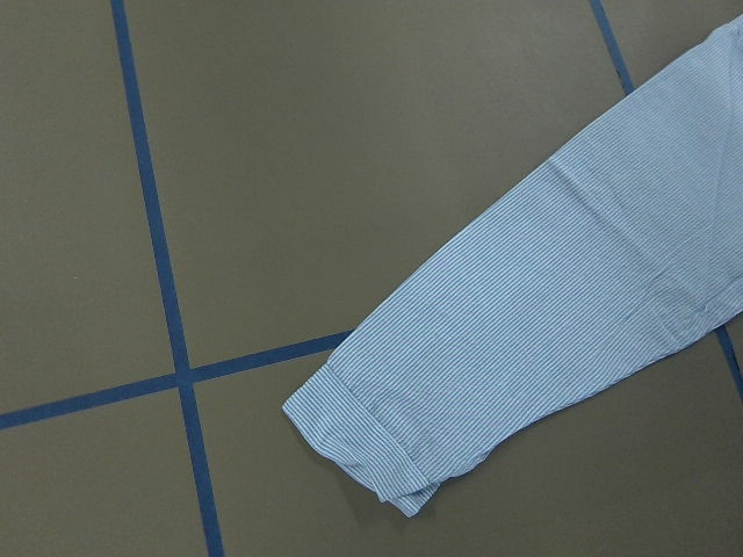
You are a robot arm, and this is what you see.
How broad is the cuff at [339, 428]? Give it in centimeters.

approximately 3.8 cm

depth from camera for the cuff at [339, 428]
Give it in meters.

approximately 0.367 m

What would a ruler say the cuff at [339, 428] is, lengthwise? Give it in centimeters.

approximately 11.3 cm

